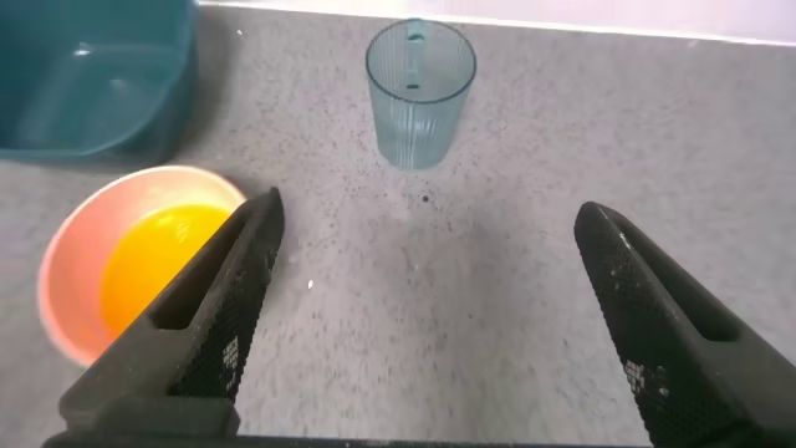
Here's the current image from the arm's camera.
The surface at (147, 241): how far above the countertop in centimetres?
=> It's 3.0 centimeters up.
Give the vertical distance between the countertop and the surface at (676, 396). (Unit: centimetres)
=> It's 25.6 centimeters up.
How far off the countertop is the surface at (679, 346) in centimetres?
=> It's 26.0 centimeters up.
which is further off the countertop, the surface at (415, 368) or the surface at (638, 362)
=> It's the surface at (638, 362).
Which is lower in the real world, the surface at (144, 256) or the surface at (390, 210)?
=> The surface at (390, 210) is lower.
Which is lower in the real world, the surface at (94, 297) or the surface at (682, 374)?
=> The surface at (94, 297) is lower.
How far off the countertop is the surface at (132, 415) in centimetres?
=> It's 27.3 centimeters up.
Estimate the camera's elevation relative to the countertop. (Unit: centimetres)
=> The camera is at 34.0 centimeters.
